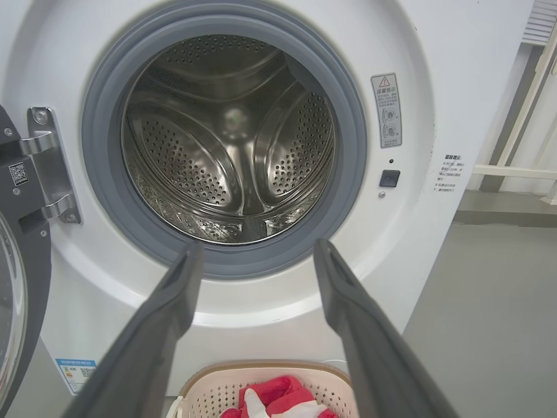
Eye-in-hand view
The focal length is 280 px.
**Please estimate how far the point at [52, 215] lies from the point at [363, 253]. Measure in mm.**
406

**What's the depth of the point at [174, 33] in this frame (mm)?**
278

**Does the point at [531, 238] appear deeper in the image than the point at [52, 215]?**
Yep.

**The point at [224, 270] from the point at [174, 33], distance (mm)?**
299

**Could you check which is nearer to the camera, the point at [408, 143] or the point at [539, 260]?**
point at [408, 143]

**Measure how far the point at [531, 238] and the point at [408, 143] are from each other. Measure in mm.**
1366

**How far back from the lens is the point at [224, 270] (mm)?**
414

